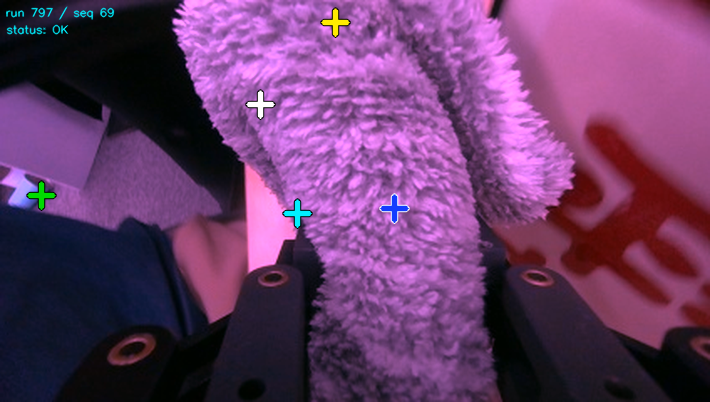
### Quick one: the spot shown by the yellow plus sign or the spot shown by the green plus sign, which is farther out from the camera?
Looks like the spot shown by the green plus sign.

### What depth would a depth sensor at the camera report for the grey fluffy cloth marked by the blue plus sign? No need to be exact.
I'd estimate 71 mm.

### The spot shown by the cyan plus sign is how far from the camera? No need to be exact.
80 mm.

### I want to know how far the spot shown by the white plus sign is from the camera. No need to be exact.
Roughly 73 mm.

